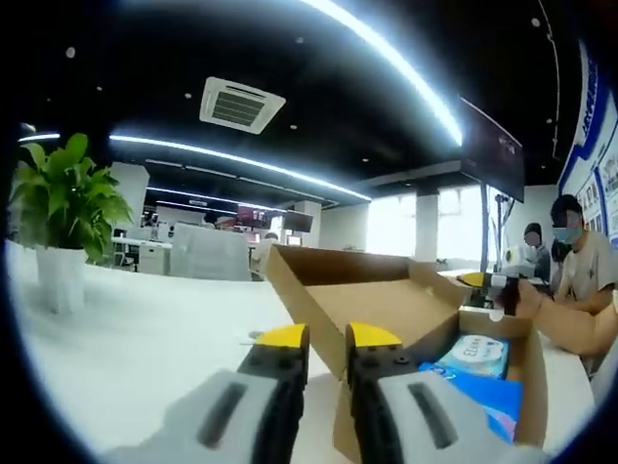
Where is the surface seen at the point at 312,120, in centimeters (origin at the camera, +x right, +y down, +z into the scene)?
(3.4, -158.2, 261.9)

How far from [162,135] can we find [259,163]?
2045 millimetres

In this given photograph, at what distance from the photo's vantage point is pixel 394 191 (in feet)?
16.139

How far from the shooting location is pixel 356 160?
377.6 cm

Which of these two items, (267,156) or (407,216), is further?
(407,216)

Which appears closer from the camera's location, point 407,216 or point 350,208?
point 407,216

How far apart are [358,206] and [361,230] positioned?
68.5 centimetres

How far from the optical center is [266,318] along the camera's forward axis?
1.544ft

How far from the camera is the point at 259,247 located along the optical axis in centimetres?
276.6

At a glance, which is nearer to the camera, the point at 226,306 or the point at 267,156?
the point at 226,306

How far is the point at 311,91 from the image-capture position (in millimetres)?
2015

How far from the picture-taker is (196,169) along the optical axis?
411.4 centimetres

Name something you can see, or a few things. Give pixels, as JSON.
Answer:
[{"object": "potted plant", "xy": [64, 209]}, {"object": "cardboard shoe box", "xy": [529, 384]}, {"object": "white table", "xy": [143, 341]}]

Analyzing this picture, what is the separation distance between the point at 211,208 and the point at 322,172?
3.317m

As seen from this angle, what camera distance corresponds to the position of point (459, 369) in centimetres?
14.0

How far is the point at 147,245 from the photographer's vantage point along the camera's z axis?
87.94 inches

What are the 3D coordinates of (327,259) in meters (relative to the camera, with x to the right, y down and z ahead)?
(0.024, 0.035, 0.262)

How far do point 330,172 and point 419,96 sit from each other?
279.1 cm
